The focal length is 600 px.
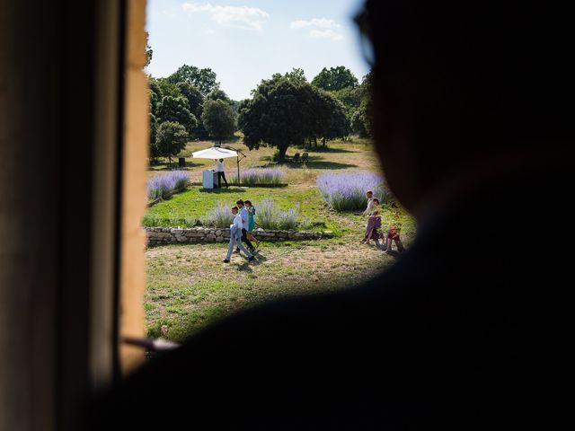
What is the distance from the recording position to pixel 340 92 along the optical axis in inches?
1967

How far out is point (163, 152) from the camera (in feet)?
101

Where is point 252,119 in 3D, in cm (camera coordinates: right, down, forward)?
(-198, -547, 3406)

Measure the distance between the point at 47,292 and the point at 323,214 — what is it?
16.2 meters

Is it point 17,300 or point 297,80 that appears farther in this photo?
point 297,80

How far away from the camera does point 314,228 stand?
15.4m

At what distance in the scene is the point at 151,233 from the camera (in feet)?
48.0

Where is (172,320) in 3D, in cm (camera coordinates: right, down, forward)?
(-169, 155, 880)

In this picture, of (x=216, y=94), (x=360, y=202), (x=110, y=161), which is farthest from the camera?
(x=216, y=94)

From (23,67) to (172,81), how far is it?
208ft

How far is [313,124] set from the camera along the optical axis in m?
35.0

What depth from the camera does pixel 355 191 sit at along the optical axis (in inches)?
712

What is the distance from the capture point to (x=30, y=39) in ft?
4.80

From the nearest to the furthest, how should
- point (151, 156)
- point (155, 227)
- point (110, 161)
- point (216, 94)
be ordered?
point (110, 161)
point (155, 227)
point (151, 156)
point (216, 94)

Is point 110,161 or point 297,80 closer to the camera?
point 110,161

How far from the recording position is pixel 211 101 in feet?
148

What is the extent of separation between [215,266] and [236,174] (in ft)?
45.6

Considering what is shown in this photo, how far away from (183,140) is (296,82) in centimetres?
843

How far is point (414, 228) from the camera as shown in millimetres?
775

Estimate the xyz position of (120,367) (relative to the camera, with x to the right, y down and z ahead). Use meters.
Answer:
(-0.41, 0.37, 1.46)

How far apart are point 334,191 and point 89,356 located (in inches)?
676

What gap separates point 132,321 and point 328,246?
40.0 feet

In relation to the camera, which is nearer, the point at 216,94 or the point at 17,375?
the point at 17,375
